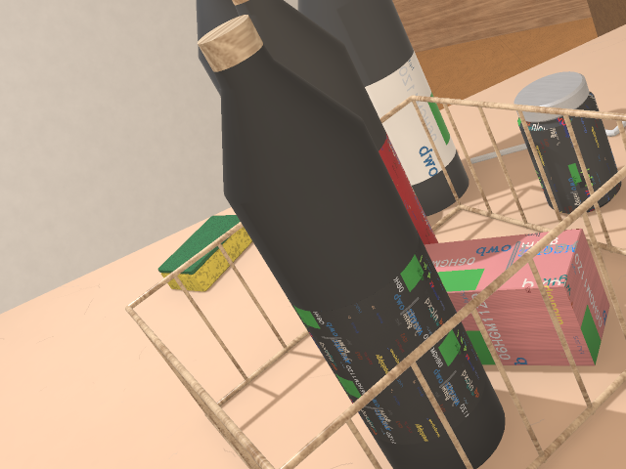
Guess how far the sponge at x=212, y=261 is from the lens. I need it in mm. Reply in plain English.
860 mm from the camera.

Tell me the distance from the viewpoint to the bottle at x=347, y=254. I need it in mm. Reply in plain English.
393 mm.

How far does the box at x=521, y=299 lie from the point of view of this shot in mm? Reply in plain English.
It's about 489 mm away.

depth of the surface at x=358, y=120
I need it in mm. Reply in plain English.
Approximately 398 mm.

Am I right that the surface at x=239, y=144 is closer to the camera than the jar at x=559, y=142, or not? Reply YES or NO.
YES.

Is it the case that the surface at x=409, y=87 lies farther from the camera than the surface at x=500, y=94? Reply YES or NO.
NO.

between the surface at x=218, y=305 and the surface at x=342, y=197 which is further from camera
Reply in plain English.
The surface at x=218, y=305 sits farther back.

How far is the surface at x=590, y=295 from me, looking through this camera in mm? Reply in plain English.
Around 505 mm.

